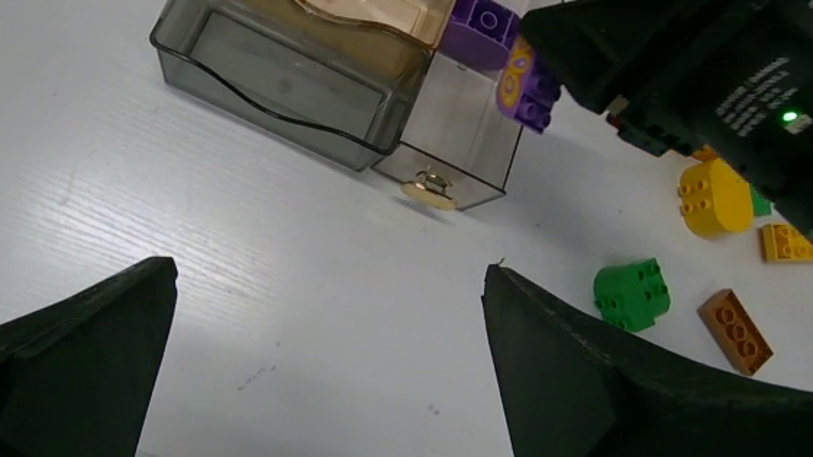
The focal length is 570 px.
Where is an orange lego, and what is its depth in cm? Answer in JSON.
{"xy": [723, 315], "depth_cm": 46.1}
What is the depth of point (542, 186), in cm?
44.8
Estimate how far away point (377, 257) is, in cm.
40.5
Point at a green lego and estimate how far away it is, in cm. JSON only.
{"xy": [631, 293], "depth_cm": 41.9}
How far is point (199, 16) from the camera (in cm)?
39.6
